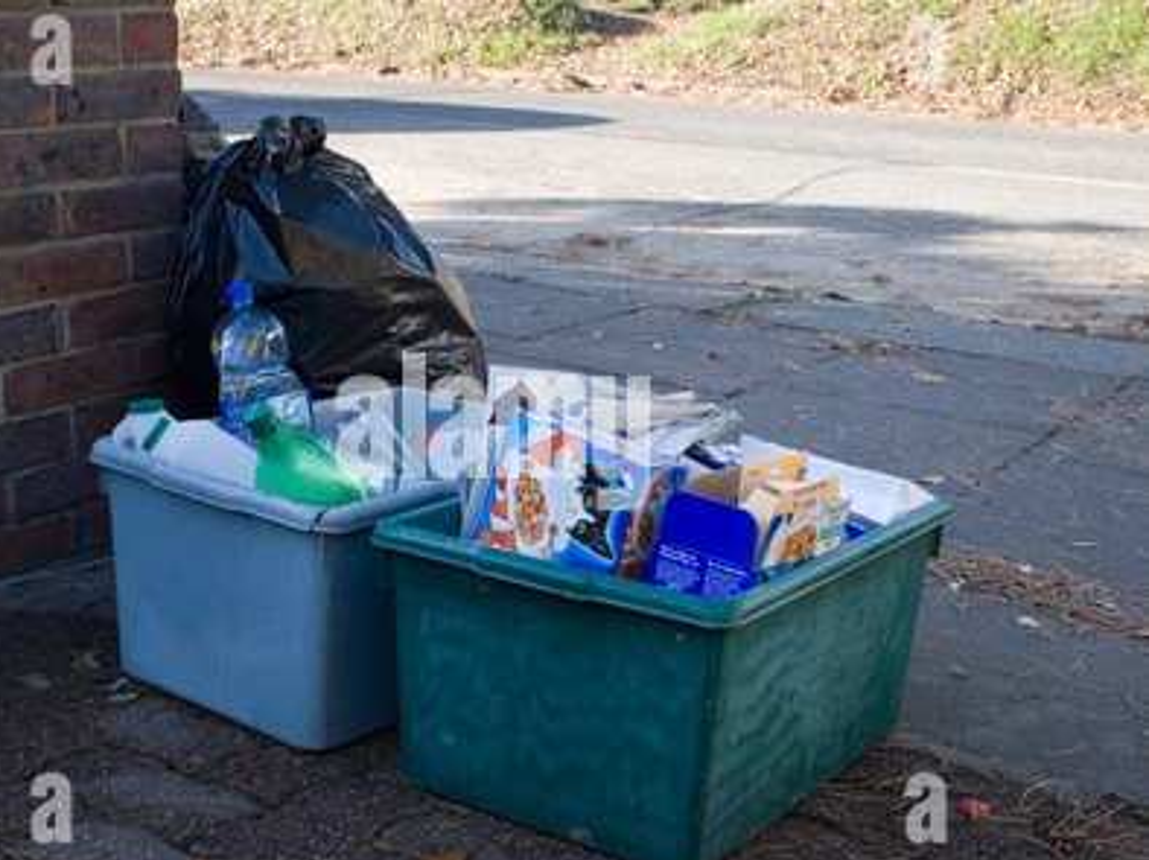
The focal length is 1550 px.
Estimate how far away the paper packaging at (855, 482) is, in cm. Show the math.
Edges: (738, 448), (934, 502)
Real size ≈ 37.9 cm
Apparent size = √((934 - 738)² + (502 - 448)²) = 203 px
Distance from the camera = focal length · real size / apparent size = 1550 · 37.9 / 203 = 289.4 cm
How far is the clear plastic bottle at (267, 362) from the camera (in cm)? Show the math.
Edges: (246, 282), (279, 421)
Real size ≈ 31.7 cm
Apparent size = √((279 - 246)² + (421 - 282)²) = 143 px
Distance from the camera = focal length · real size / apparent size = 1550 · 31.7 / 143 = 343.6 cm
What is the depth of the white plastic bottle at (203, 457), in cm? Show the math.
Edges: (146, 449), (255, 482)
Real size ≈ 21.7 cm
Apparent size = √((255 - 146)² + (482 - 449)²) = 114 px
Distance from the camera = focal length · real size / apparent size = 1550 · 21.7 / 114 = 295.0 cm
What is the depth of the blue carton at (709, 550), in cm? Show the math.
Edges: (652, 548), (757, 575)
Real size ≈ 16.9 cm
Apparent size = √((757 - 652)² + (575 - 548)²) = 108 px
Distance from the camera = focal length · real size / apparent size = 1550 · 16.9 / 108 = 242.5 cm
